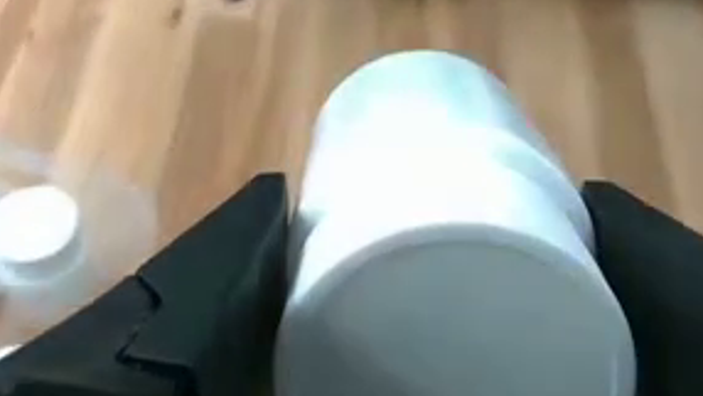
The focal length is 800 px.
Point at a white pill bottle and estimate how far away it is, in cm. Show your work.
Pixel: (441, 281)
Edges: (291, 286), (608, 286)
Size in the image = 608 − 291 = 317 px
Real size ≈ 3.3 cm
Depth = focal length × real size / size in the image = 800 × 3.3 / 317 = 8.3 cm
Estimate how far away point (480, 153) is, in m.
0.097
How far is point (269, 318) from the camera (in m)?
0.088
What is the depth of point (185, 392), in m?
0.064
